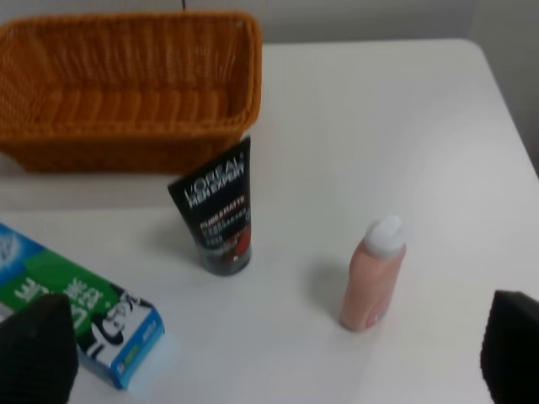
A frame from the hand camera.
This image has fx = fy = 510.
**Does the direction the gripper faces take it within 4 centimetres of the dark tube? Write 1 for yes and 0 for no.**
0

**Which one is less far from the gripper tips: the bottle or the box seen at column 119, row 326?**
The bottle

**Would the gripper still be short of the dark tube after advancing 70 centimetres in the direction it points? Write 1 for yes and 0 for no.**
0

